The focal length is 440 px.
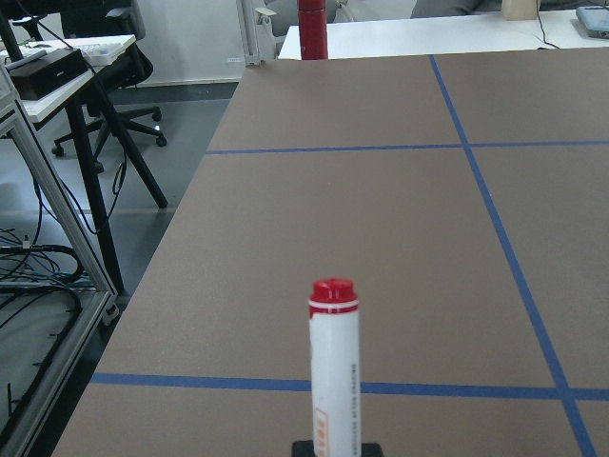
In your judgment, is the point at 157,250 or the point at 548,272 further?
the point at 157,250

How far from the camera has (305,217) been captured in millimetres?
559

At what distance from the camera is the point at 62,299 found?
1307 mm

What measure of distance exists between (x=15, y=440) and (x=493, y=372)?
103.5cm

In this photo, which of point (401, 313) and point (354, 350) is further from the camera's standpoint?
point (401, 313)

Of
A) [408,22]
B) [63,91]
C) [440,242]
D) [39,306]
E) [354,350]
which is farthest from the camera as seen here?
[408,22]

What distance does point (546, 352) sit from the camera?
0.39m

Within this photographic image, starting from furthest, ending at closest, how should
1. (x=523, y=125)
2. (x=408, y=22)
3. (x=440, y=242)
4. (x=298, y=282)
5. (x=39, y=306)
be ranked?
(x=408, y=22) > (x=39, y=306) > (x=523, y=125) > (x=440, y=242) > (x=298, y=282)

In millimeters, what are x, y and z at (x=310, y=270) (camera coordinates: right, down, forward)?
(7, 45, 487)

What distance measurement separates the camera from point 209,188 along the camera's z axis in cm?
62.5

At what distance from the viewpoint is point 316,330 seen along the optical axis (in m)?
0.15

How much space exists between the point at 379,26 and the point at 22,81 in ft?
3.38

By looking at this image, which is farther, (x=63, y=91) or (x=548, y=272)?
(x=63, y=91)

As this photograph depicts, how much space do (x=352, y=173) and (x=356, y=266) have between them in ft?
0.60

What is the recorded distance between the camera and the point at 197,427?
0.36 metres

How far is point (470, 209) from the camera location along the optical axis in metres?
0.55

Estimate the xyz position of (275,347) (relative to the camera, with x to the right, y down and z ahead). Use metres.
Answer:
(-0.027, 0.111, 0.415)

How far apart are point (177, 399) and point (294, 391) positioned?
0.10m

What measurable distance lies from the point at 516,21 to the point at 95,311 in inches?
59.74

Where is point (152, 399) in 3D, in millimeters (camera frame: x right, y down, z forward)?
(-132, 147, 384)

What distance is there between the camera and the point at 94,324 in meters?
1.22

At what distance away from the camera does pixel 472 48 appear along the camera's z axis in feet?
3.98

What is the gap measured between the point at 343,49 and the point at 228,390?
113.7cm
